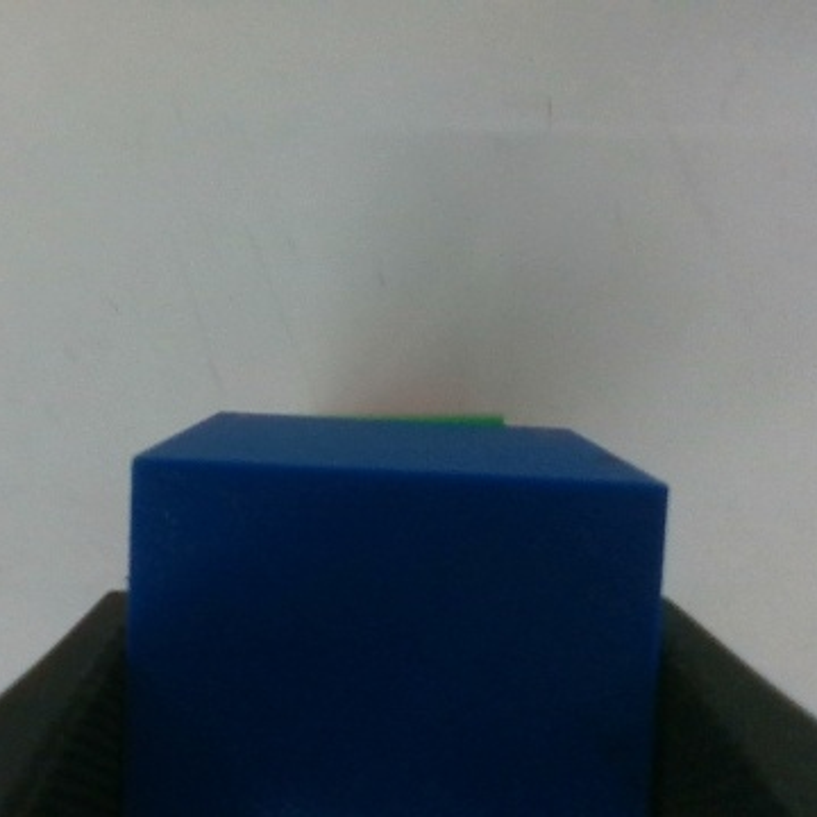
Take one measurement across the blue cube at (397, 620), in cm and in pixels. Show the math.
Real span ≈ 5.6 cm
Edge pixels: (131, 613), (659, 628)
Apparent span = √((659 - 131)² + (628 - 613)²) = 528 px
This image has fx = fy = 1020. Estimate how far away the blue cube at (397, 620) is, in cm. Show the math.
Depth = focal length · real span / apparent span = 1020 · 5.6 / 528 = 10.8 cm
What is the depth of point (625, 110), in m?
0.307
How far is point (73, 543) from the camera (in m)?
0.298
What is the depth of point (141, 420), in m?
0.299
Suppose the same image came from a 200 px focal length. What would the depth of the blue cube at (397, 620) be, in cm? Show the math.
Depth = focal length · real span / apparent span = 200 · 5.6 / 528 = 2.1 cm
